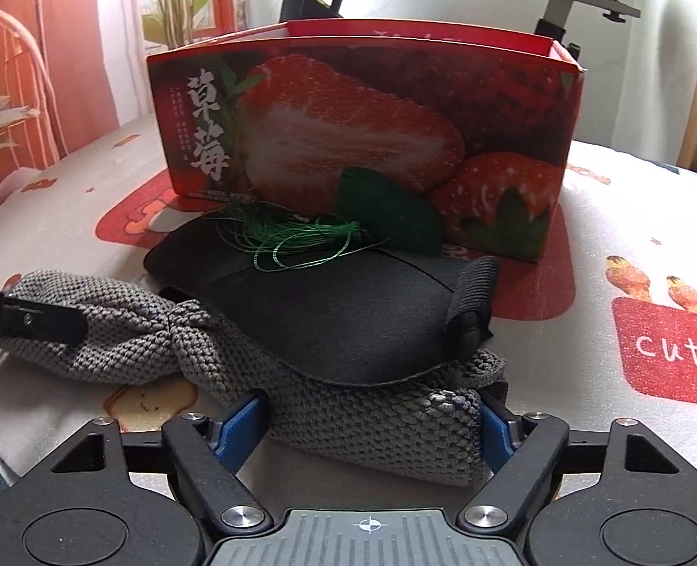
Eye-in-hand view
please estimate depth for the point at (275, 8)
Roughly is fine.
107 centimeters
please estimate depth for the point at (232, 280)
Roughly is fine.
19 centimeters
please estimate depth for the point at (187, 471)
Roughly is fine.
7 centimeters
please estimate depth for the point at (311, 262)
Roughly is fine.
18 centimeters
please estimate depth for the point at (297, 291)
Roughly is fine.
17 centimeters
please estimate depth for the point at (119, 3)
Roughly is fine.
48 centimeters
